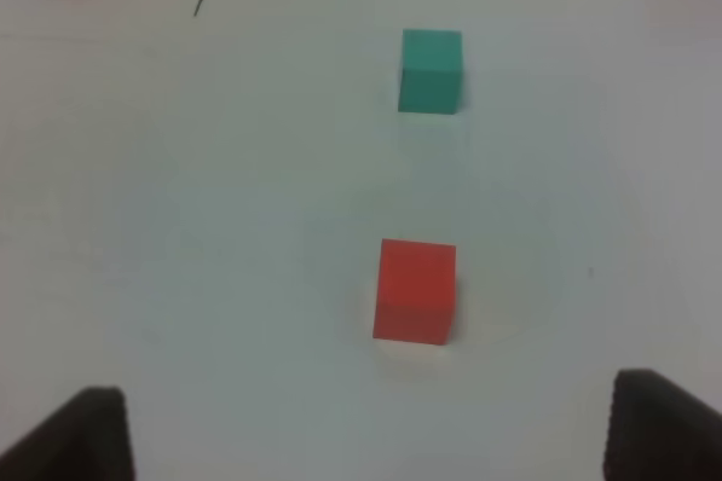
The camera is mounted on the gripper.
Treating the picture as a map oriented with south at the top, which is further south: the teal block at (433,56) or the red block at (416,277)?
the teal block

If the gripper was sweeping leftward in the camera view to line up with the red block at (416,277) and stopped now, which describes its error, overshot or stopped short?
overshot

